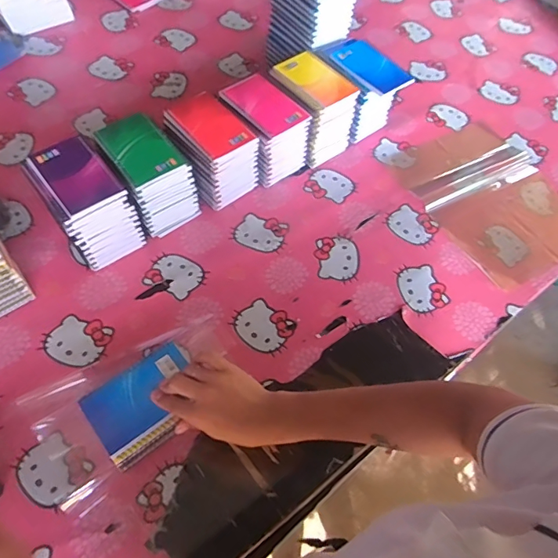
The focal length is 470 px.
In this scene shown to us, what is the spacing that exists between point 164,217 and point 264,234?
0.528 ft

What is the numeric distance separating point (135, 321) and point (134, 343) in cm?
3.4

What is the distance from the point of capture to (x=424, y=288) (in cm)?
75.3

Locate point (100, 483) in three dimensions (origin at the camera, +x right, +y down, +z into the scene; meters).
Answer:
(-0.215, 0.247, 0.569)

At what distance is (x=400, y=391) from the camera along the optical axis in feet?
1.608

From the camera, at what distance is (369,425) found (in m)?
0.496

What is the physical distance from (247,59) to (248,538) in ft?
3.009

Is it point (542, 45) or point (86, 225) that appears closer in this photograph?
point (86, 225)

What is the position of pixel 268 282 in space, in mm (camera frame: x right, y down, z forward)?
(-16, 5, 734)

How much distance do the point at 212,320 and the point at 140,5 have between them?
84.0 centimetres

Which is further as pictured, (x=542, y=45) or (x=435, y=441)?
(x=542, y=45)

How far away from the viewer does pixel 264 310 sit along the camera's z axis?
707 mm

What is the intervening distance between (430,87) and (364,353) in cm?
65.3

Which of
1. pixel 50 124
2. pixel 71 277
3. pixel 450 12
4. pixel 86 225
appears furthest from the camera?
pixel 450 12

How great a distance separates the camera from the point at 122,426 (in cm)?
55.3

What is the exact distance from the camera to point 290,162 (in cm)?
83.1

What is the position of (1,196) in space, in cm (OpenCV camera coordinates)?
(-46.2, -13.8, 78.7)

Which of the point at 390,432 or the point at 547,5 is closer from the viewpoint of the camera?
the point at 390,432

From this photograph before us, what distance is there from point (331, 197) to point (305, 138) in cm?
11.1

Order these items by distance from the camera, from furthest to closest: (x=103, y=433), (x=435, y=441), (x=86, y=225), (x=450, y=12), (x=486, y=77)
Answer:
(x=450, y=12) > (x=486, y=77) > (x=86, y=225) > (x=103, y=433) > (x=435, y=441)

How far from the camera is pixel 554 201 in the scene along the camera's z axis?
0.885 meters

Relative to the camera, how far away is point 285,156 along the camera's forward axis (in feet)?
2.630

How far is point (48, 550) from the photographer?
529 mm
